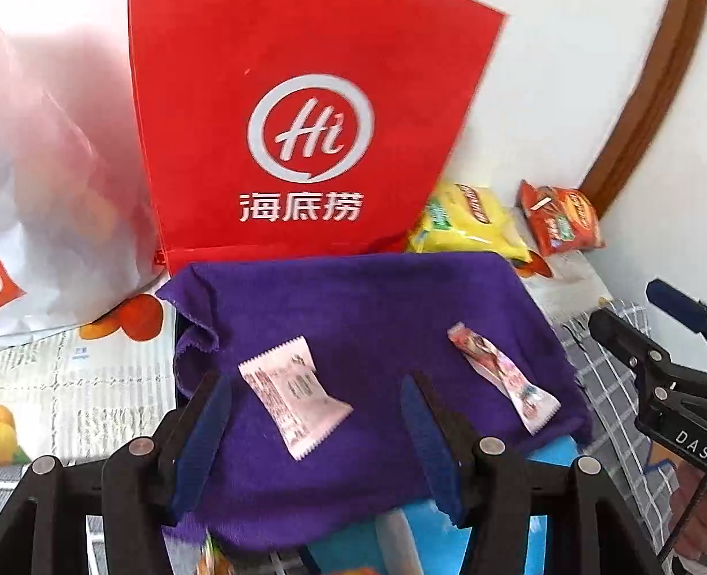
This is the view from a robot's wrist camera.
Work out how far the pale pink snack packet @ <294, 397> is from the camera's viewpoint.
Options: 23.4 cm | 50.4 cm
23.4 cm
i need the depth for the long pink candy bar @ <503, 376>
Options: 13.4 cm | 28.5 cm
28.5 cm
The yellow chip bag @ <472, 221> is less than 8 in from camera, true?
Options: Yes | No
No
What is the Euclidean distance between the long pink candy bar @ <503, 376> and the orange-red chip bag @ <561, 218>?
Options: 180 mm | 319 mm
319 mm
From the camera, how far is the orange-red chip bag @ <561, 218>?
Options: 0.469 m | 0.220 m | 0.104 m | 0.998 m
0.469 m
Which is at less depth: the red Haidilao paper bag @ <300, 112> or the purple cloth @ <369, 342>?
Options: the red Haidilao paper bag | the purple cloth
the red Haidilao paper bag
